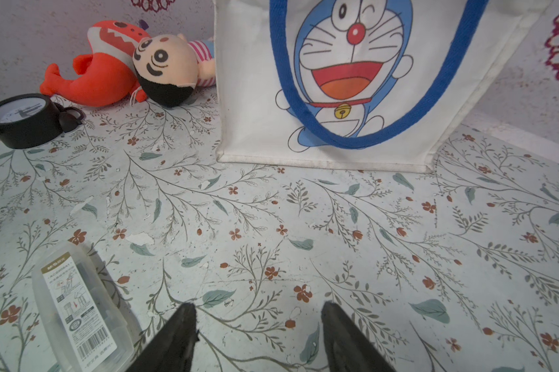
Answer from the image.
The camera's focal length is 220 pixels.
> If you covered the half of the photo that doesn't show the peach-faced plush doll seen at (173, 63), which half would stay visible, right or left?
left
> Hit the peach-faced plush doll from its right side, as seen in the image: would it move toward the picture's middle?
no
